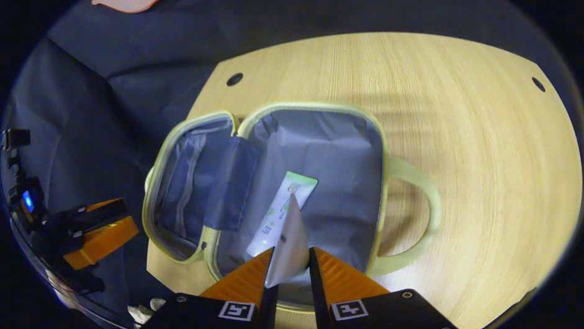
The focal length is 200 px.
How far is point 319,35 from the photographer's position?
413 mm

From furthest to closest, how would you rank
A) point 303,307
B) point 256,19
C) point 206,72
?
point 206,72 → point 256,19 → point 303,307

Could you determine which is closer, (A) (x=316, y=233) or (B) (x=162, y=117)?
(A) (x=316, y=233)

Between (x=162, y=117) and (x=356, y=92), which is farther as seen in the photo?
(x=162, y=117)

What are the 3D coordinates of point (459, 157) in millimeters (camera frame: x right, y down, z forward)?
(253, -13, 222)

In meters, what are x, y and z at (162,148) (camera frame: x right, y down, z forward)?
(-0.265, -0.037, 0.350)

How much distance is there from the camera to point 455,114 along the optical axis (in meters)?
0.24

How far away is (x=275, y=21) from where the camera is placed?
0.37 meters

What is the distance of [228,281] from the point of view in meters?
0.09

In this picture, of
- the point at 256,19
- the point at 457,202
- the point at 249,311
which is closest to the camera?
the point at 249,311

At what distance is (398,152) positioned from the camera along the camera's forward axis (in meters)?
0.27

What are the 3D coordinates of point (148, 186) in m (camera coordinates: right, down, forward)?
(-0.291, 0.051, 0.327)

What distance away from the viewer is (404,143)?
0.27m

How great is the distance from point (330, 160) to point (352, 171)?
0.121 ft

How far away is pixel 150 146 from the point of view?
73.8 cm

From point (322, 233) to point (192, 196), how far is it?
0.25 m

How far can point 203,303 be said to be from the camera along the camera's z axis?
0.06 meters

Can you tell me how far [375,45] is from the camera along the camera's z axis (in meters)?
0.35

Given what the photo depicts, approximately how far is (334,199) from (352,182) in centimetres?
3.6

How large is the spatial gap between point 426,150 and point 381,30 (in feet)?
1.19

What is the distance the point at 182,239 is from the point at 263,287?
0.968ft

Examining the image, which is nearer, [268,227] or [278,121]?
[268,227]

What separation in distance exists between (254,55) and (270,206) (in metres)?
0.48
